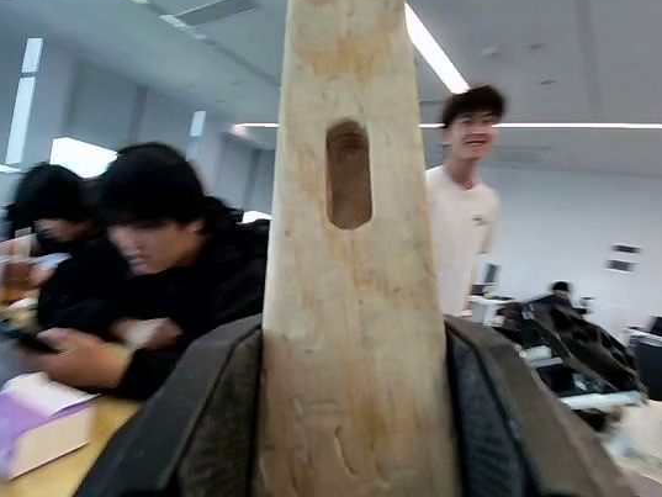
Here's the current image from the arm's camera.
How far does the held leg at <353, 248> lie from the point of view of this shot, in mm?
85mm or so.
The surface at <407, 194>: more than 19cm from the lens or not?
no
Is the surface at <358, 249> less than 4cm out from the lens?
no
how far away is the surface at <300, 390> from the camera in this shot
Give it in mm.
Its depth is about 74mm.
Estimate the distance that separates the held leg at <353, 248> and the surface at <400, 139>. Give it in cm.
I get 3.0cm.
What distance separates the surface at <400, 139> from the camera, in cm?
Estimated at 9.3cm.
